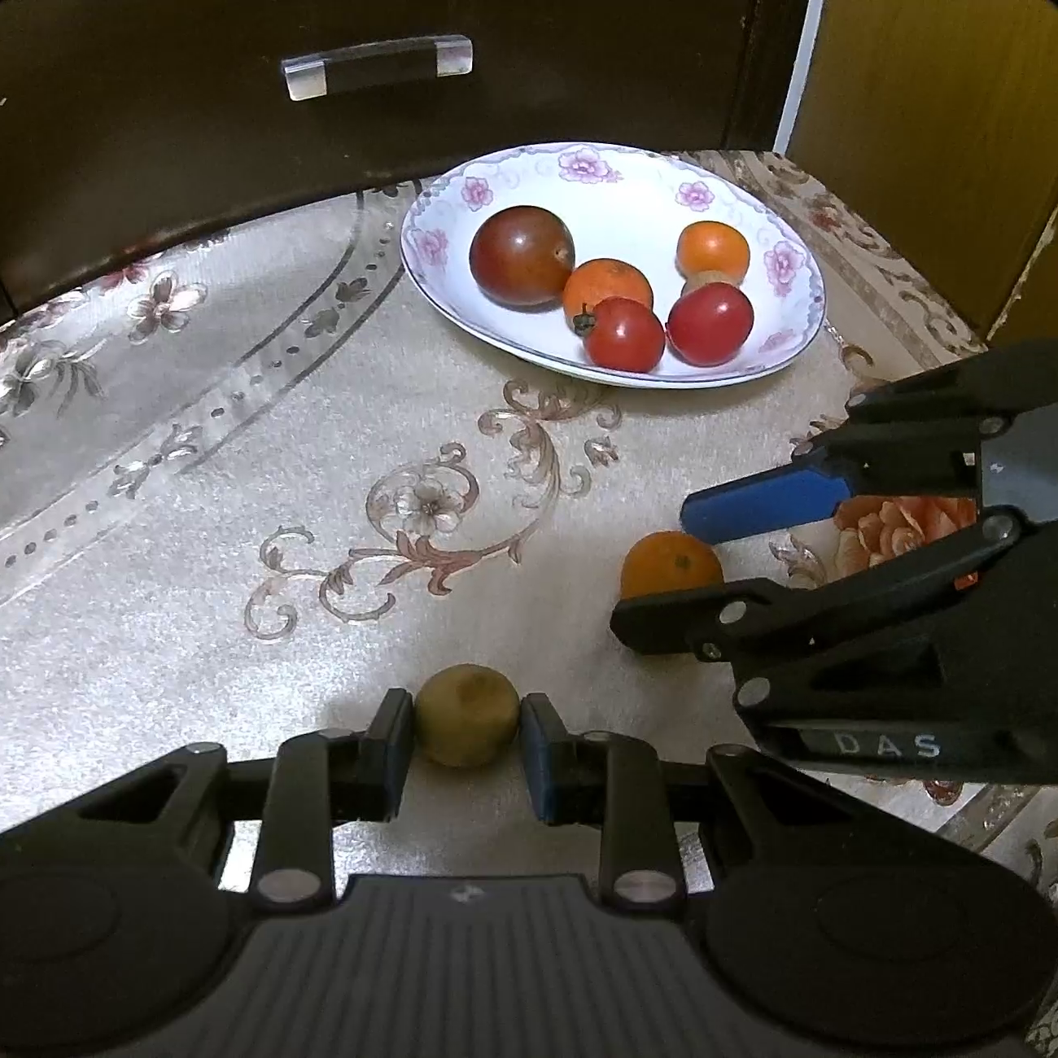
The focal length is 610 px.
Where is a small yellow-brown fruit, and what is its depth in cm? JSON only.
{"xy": [467, 714], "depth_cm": 13.8}
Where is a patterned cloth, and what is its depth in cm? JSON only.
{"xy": [177, 505], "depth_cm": 19.8}
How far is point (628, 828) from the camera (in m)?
0.072
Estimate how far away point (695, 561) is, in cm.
16.1
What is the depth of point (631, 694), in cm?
16.8
